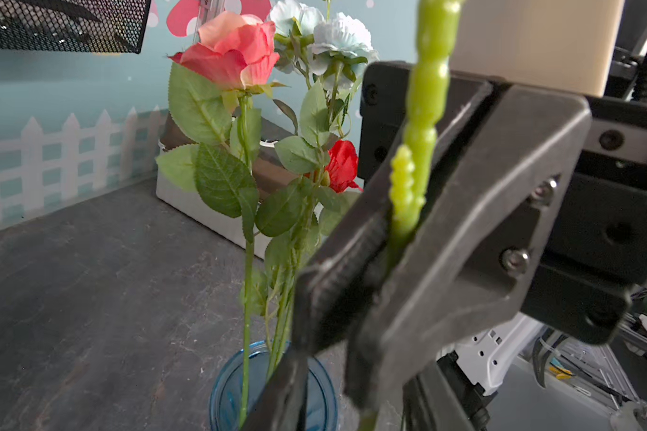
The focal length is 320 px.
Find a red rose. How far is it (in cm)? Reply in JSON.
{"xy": [343, 156], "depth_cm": 32.5}
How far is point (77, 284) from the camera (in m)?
0.489
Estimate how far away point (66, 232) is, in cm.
55.8
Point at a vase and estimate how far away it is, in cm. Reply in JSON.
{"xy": [321, 423], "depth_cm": 26.1}
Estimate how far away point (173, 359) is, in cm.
45.4
